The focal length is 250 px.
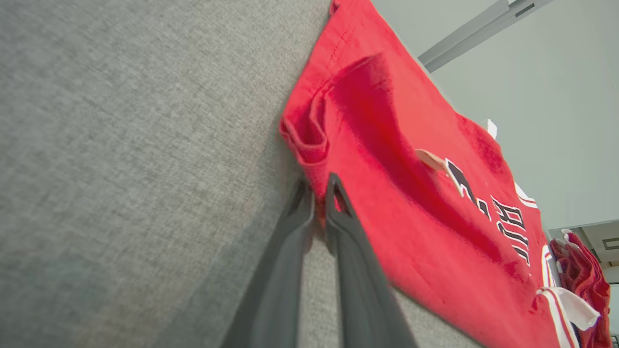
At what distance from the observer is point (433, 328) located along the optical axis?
0.137m

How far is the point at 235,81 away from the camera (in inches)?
4.10

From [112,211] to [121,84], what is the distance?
0.136 feet

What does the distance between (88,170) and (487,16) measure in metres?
0.678

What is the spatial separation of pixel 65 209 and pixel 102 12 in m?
0.068

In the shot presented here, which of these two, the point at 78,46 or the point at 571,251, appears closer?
the point at 78,46

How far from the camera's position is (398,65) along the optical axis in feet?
0.691

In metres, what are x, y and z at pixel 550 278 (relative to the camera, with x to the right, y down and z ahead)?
(0.298, 0.130, 0.295)

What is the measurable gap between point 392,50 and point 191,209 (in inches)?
8.29

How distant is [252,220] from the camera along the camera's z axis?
0.304 ft

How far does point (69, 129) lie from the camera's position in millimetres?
67

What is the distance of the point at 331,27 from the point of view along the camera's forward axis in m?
0.153

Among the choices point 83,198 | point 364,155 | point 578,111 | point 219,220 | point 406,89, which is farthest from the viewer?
point 578,111

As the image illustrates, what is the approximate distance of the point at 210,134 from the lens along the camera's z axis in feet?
0.300

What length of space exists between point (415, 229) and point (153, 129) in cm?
13.5

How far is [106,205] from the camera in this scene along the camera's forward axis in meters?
0.069

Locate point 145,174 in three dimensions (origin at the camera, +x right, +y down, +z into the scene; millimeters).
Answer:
(-51, 0, 76)

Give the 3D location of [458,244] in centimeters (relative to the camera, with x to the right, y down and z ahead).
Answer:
(10.0, 4.8, 16.7)

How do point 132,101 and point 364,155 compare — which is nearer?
point 132,101

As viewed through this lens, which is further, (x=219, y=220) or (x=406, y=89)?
(x=406, y=89)

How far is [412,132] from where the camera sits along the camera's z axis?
0.183 metres

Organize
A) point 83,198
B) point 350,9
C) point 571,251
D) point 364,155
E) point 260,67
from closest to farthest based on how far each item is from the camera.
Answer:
1. point 83,198
2. point 260,67
3. point 364,155
4. point 350,9
5. point 571,251
